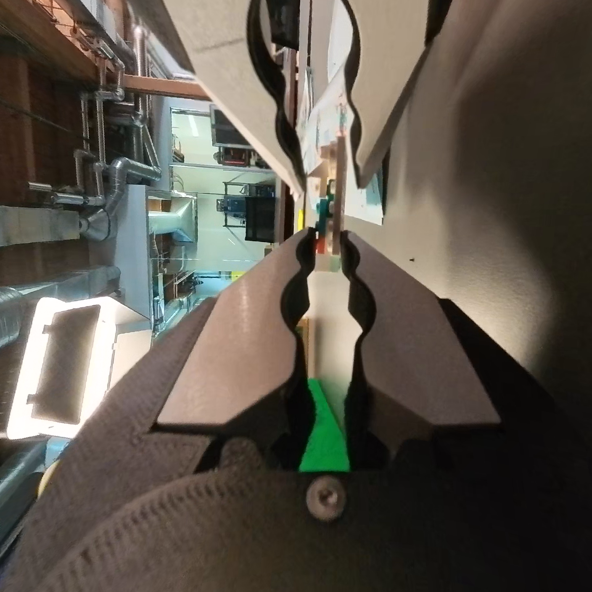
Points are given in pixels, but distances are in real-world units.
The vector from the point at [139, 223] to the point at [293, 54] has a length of 367 cm.
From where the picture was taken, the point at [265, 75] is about 10 cm away.
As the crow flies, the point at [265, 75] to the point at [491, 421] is 11 cm.
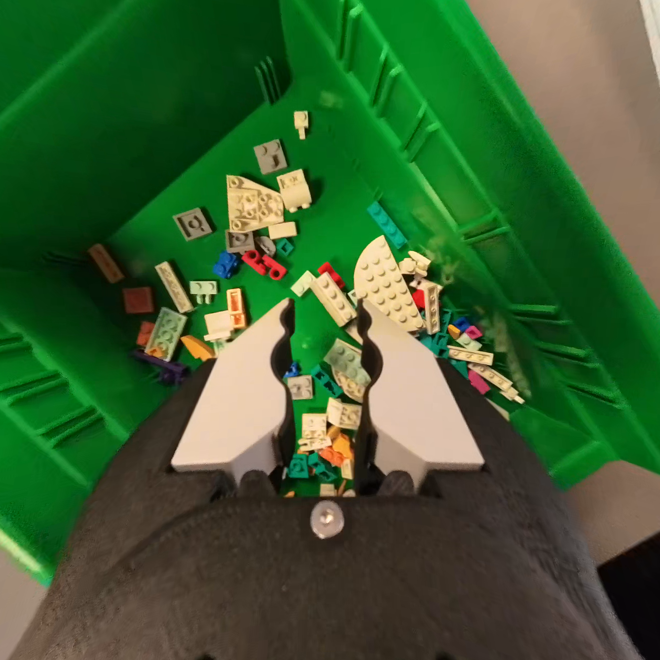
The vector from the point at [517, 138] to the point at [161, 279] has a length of 19 cm.
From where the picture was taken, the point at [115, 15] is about 9 cm away.
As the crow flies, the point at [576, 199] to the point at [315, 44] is 13 cm.
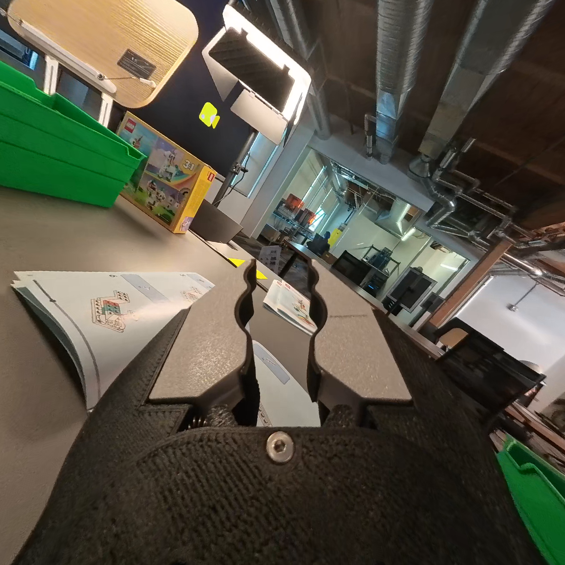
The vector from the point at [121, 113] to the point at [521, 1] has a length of 260 cm.
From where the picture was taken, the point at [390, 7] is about 192 cm away.
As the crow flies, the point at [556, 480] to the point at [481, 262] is 525 cm.
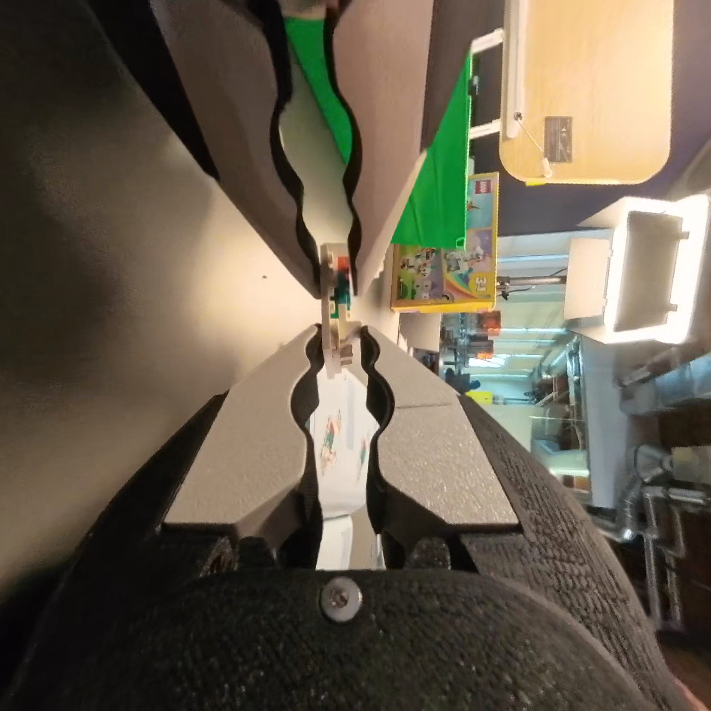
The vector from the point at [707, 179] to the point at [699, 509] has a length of 317 cm.
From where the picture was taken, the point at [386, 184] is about 11 cm away.
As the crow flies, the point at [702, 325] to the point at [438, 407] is 486 cm.
